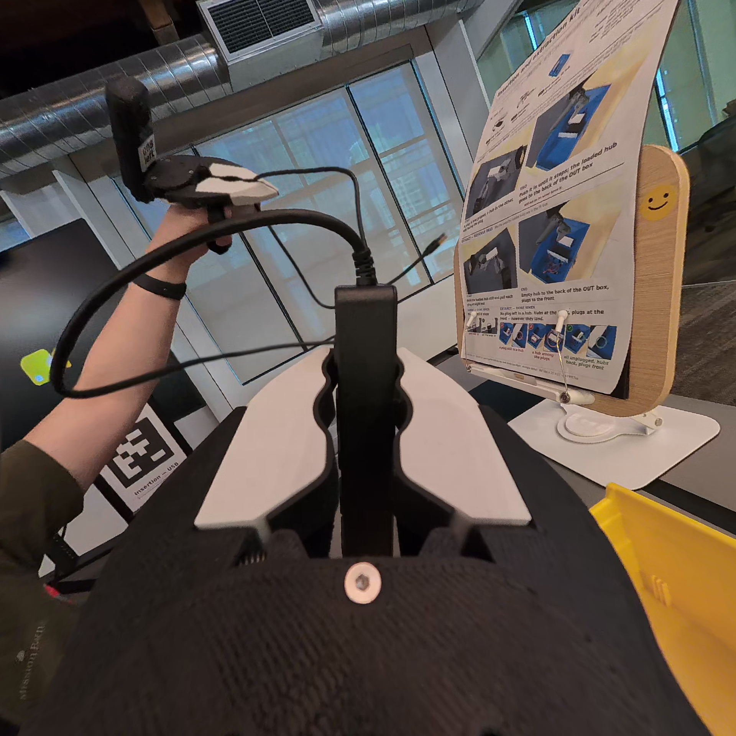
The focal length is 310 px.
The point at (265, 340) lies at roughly 3.053 m from the camera.
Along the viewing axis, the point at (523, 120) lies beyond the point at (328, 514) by 0.317 m.
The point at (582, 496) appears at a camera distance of 0.375 m.
